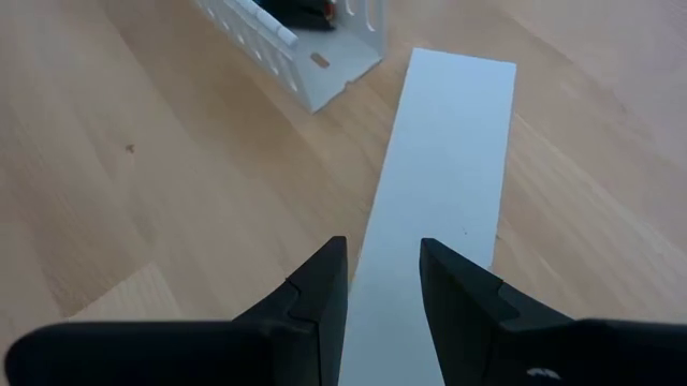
[request] Is it the case that point 380,313 is closer to the camera than point 640,65?
[reply] Yes.
[request] What's the depth to point 619,251? Answer in a sentence.
[reply] It's about 15.1 centimeters away.
[request] If I'm looking through this camera, how far away is point 78,239? Answer in a sentence.
[reply] I'd estimate 17.4 centimeters.
